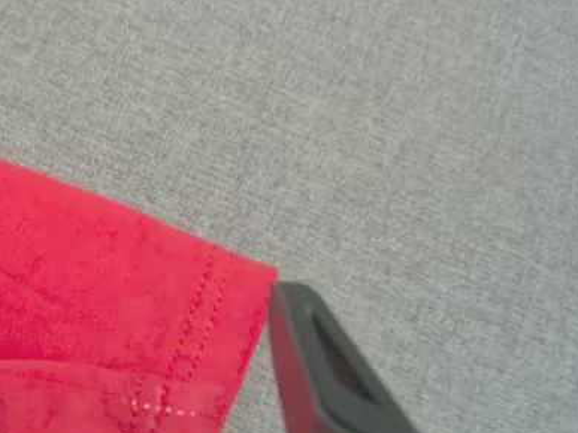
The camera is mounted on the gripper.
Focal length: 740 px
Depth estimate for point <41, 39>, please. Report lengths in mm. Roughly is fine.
200
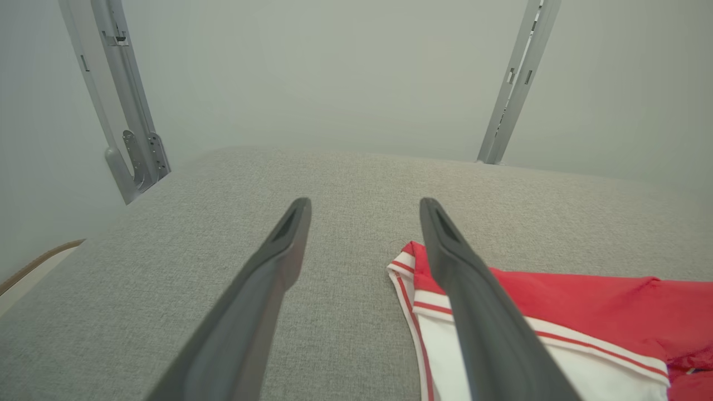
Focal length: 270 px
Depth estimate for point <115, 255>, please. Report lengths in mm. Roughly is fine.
256
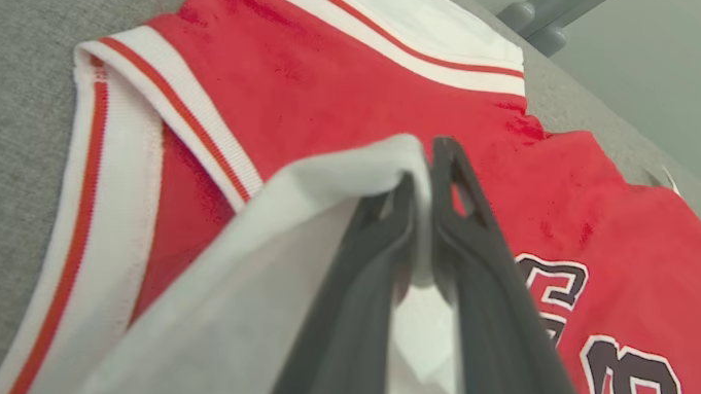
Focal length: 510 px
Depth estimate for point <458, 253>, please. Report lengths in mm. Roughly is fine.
76
